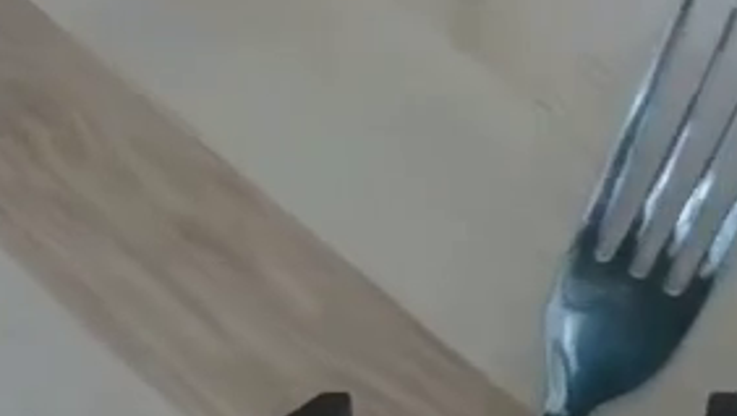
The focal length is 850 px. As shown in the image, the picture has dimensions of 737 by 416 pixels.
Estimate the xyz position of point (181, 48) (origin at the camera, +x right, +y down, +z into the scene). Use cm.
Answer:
(-3.6, -3.0, 17.2)

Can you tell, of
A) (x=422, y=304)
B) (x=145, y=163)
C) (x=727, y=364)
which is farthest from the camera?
(x=145, y=163)

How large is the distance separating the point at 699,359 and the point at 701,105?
41 mm

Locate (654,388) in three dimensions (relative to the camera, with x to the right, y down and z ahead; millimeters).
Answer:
(48, 30, 136)

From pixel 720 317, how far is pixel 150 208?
10.9 centimetres

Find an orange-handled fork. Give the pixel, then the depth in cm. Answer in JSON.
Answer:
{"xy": [657, 192], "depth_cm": 13.6}

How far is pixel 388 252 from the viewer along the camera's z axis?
155mm

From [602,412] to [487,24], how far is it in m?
0.069

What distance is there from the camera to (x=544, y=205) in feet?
0.472

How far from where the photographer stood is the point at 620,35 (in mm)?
140

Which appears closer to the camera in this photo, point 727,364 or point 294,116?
point 727,364

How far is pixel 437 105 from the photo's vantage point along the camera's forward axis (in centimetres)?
15.2

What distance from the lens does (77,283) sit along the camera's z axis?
181 millimetres

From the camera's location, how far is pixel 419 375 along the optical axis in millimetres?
152

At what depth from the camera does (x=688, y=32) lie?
136 millimetres

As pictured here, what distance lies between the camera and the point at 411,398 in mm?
153

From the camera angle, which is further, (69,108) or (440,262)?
(69,108)

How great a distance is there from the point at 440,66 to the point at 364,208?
29mm
